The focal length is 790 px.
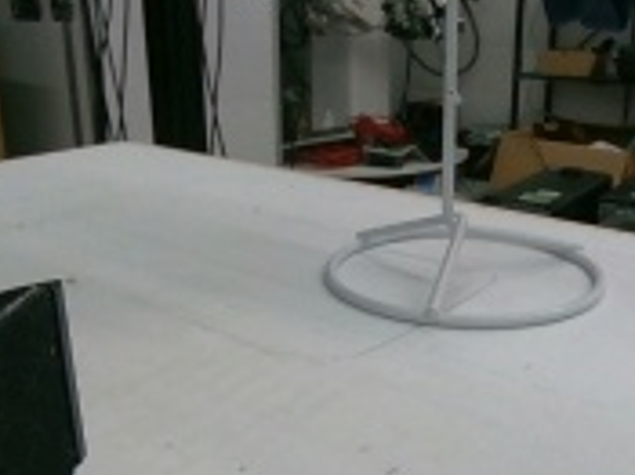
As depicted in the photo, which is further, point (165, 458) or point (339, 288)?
point (339, 288)

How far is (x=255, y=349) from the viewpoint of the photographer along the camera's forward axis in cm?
31.4

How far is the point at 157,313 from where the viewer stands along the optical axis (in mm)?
353

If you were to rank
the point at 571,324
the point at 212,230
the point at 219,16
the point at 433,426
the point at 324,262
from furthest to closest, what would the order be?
1. the point at 219,16
2. the point at 212,230
3. the point at 324,262
4. the point at 571,324
5. the point at 433,426

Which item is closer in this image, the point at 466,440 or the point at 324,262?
the point at 466,440

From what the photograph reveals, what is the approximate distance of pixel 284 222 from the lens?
0.489 meters

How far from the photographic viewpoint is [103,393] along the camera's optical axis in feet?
0.926

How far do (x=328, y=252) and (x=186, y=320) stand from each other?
0.113m

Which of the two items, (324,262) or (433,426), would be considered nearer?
(433,426)

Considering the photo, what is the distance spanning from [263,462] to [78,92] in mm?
2177

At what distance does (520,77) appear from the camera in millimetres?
3322

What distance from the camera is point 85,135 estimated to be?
2.297 meters

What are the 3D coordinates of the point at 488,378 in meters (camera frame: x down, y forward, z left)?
(0.052, 0.286, -0.063)

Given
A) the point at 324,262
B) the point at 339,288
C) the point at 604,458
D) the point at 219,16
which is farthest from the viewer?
the point at 219,16

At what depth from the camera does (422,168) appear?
302.4cm

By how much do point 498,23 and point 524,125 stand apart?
0.452m

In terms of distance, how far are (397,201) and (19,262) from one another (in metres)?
0.239

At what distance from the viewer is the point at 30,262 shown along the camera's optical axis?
16.77 inches

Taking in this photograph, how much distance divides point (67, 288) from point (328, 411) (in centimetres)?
17.7

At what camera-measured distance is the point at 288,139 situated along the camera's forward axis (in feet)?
10.222

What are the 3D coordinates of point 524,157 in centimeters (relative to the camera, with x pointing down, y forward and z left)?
(-27.8, 273.8, -72.6)

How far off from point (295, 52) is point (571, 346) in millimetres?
2902

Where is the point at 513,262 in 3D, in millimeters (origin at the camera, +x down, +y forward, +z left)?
(14, 411, -104)
